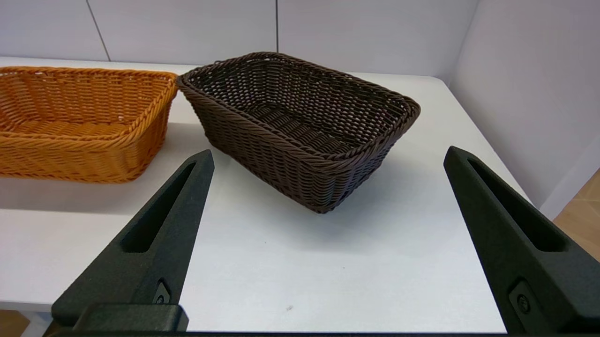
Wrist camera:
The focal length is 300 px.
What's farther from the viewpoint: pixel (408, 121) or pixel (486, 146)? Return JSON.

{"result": "pixel (486, 146)"}

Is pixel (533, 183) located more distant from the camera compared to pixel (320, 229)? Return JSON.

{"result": true}

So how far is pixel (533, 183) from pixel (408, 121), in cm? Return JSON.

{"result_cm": 24.5}

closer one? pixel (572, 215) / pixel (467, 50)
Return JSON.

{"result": "pixel (572, 215)"}

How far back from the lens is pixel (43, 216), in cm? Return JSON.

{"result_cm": 34.8}

